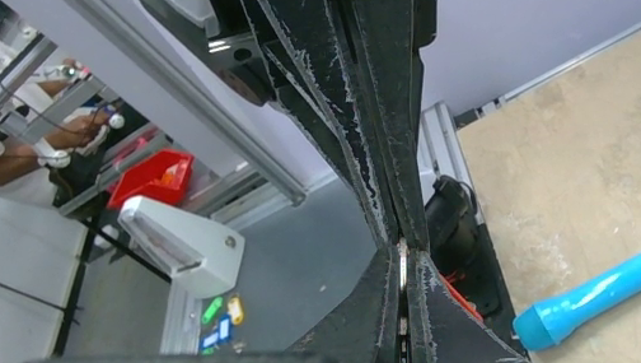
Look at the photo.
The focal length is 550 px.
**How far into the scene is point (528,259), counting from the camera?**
64.2 cm

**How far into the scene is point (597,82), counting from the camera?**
73.4 cm

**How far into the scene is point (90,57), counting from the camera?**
92.9 cm

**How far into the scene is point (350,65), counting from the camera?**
14.3 cm

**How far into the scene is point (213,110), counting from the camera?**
86.0 cm

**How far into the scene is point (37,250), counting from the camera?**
301.0 cm

